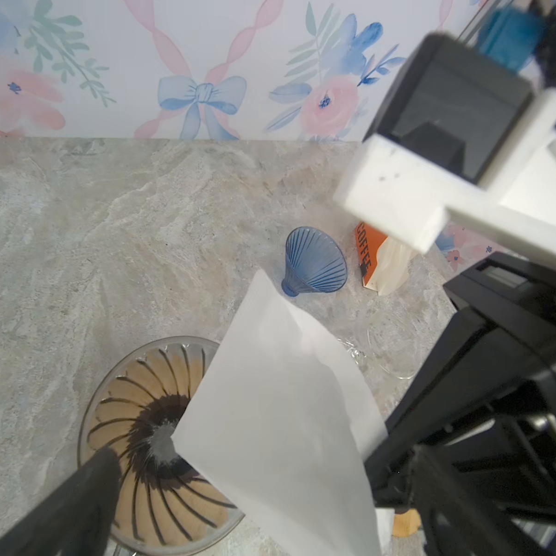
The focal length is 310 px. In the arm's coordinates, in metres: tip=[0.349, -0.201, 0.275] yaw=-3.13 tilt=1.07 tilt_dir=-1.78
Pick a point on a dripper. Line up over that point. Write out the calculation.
Dripper: at (142, 409)
Spot straight below the gripper: (180, 482)
Error right in the picture ≈ -0.034 m
Error up in the picture ≈ 0.040 m
Picture right, in the arm's axes = (cos(yaw), sin(yaw)) = (cos(-3.13), sin(-3.13)) = (-1.000, -0.012)
Picture up, in the arm's axes = (-sin(yaw), cos(yaw)) = (0.012, -1.000)
Move = error right × picture right + error up × picture up = -0.034 × (-1.000, -0.012) + 0.040 × (0.012, -1.000) = (0.034, -0.040) m
Goal = tip + move = (0.349, -0.201) + (0.034, -0.040) = (0.383, -0.241) m
Distance to move = √(0.034² + (-0.040)²) = 0.052 m
Lined up already (within 0.02 m)? 0.052 ≥ 0.02, so no
